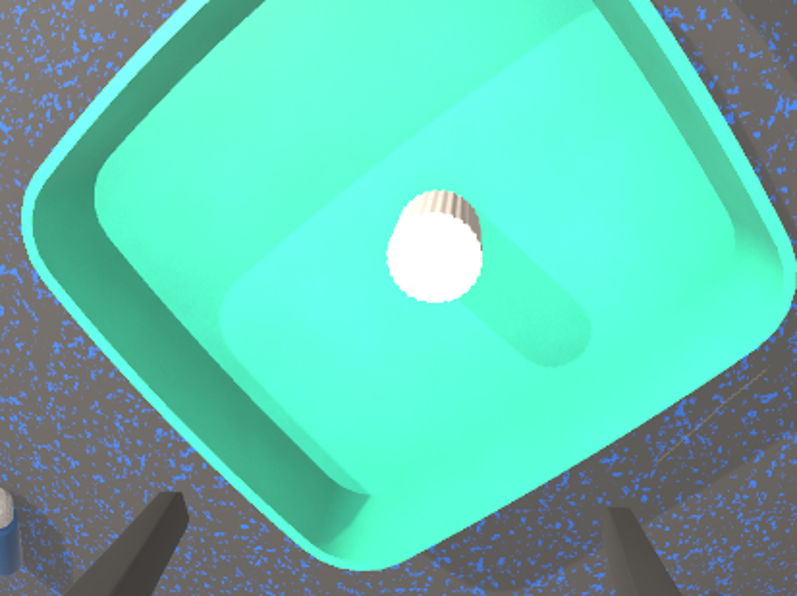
<question>How far must the end effector travel sideways and vertically to aim directly at the tray located at column 305, row 186?</question>
<answer>left 1.4 in, then up 1.1 in</answer>
<question>How far must the end effector travel sideways and vertically to aim directly at the cap located at column 437, row 247?</question>
<answer>right 0.1 in, then up 0.7 in</answer>
<question>How far must the end effector travel sideways and vertically to aim directly at the spot at pixel column 576, row 236?</question>
<answer>right 1.6 in, then up 0.5 in</answer>
<question>How far are you from the spot at pixel column 178, row 488? Measure from the fingertips.</question>
<answer>roughly 6.7 in</answer>
